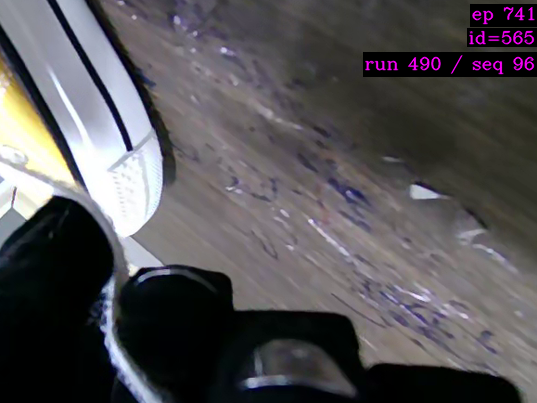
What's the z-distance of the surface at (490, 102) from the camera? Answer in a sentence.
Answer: The camera is 3.3 inches from the surface at (490, 102).
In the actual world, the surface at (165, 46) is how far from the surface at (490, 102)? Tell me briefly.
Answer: Around 3.2 inches, point to point.
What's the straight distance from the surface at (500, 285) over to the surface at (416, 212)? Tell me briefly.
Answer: Estimated: 0.9 inches.
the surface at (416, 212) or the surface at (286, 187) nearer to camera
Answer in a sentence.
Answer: It looks like the surface at (416, 212) is nearer.
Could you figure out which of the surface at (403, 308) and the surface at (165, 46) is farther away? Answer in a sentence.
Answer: I'd go with the surface at (403, 308).
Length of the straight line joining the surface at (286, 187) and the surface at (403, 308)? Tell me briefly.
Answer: Around 2.0 inches.
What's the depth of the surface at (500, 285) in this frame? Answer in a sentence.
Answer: It's roughly 4.5 inches from the lens.
